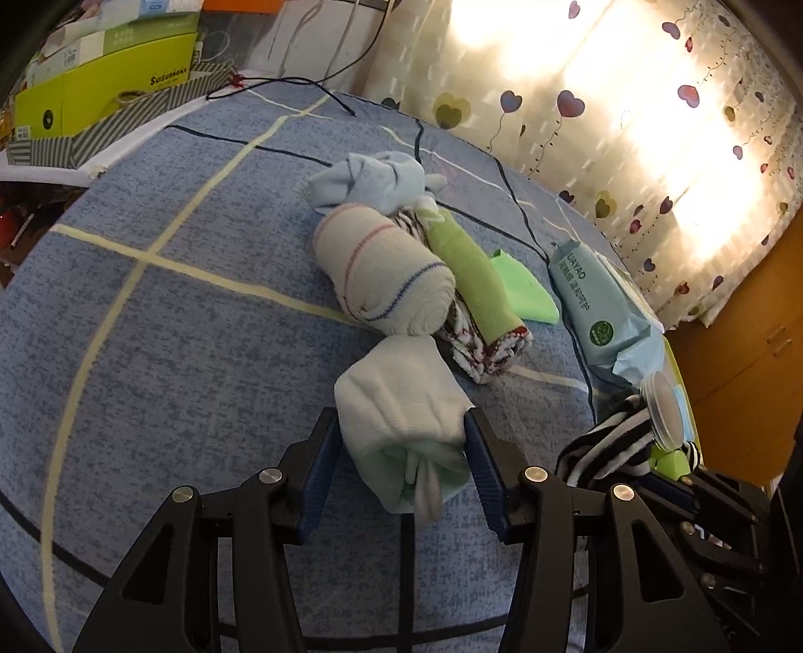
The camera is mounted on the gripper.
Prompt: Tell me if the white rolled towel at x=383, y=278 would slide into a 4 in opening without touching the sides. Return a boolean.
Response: True

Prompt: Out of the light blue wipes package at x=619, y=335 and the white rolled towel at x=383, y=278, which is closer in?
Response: The white rolled towel

